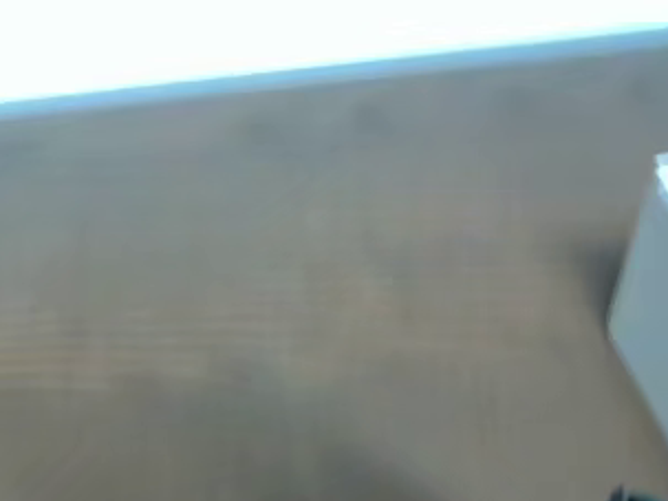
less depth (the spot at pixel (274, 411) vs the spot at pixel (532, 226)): The spot at pixel (274, 411).
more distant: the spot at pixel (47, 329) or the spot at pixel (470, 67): The spot at pixel (470, 67).
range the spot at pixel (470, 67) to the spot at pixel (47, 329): 0.40 m.
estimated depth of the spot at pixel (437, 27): 0.62 m.
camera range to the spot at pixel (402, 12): 0.61 m.
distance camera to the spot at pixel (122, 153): 0.54 m.
